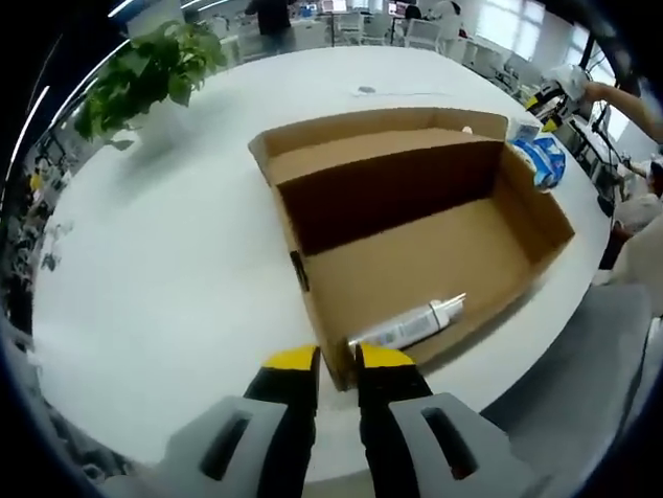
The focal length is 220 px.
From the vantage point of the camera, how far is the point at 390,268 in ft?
0.729

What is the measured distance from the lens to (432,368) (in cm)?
17.6

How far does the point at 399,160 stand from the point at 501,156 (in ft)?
0.551

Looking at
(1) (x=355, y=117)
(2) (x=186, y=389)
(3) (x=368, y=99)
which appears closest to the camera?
(2) (x=186, y=389)

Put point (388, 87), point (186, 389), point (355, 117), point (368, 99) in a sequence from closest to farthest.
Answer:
point (186, 389) < point (355, 117) < point (368, 99) < point (388, 87)

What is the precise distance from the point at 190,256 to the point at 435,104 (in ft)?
1.857

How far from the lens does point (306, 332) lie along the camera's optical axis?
20.0 cm

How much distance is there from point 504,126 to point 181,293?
0.469 m

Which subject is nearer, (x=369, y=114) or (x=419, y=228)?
(x=419, y=228)

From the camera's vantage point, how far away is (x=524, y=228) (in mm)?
212

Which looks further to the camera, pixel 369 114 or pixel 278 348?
pixel 369 114

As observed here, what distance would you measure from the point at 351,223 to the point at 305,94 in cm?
37.9

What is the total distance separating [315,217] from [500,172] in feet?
0.842

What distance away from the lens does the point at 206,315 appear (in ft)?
0.685

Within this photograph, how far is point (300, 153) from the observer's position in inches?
10.39

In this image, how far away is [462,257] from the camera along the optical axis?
8.74 inches

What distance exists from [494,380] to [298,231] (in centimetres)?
26.7

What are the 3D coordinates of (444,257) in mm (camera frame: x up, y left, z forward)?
(-10, -126, 224)

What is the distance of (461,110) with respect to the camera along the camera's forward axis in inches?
9.96

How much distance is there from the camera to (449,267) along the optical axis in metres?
0.218

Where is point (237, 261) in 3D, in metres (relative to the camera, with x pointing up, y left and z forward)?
(-0.014, 0.107, 0.236)

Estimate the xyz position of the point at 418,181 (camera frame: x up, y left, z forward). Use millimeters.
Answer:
(73, -94, 217)
